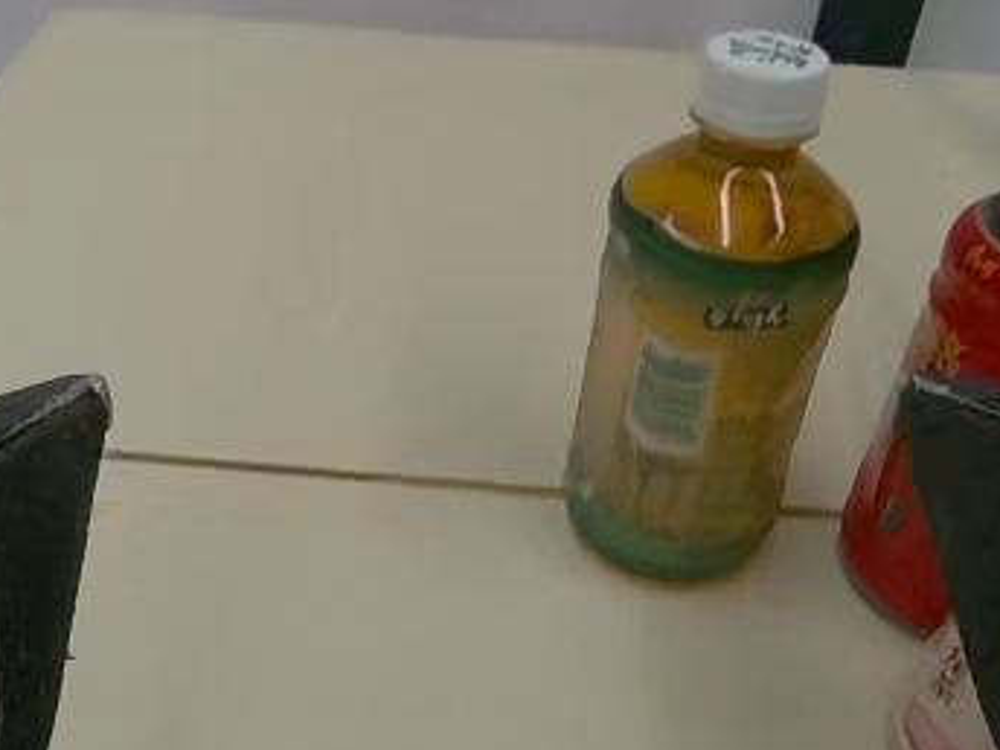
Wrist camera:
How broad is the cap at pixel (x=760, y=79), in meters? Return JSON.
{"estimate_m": 0.027}
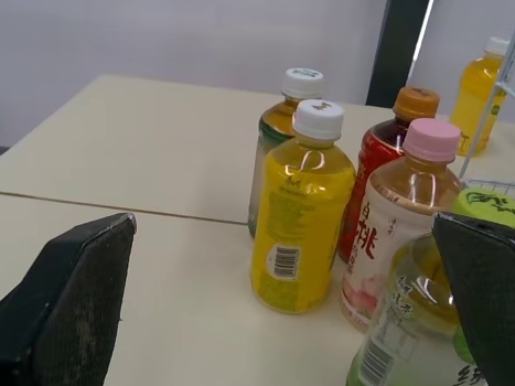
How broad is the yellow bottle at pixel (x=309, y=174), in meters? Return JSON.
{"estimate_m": 0.054}
